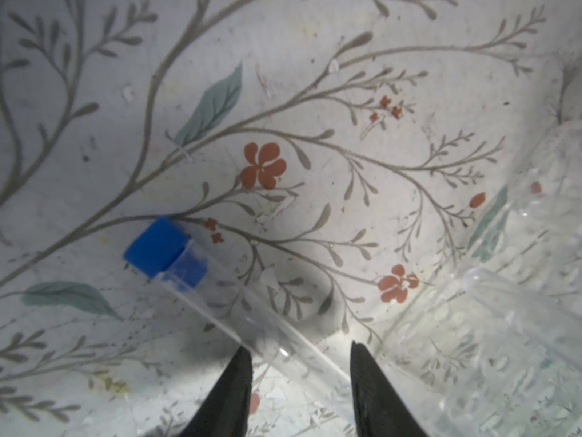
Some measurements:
Question: Give the depth of the surface at (x=247, y=180) relative to the camera. Answer in mm. A rough figure will do. Leave out the unit.
Answer: 84

Question: I need the depth offset of the surface at (x=450, y=364) relative to the surface at (x=288, y=267), please. Answer in mm. A rough figure will do. Leave out the unit.
Answer: 31

Question: Please determine whether the blue-capped tube located at (x=238, y=314) is closer to the camera than the surface at (x=225, y=54).
Answer: no

Question: Can you tell how far the table located at (x=291, y=95) is from the camera in mm? A rough figure will do. Leave out the unit.
Answer: 80

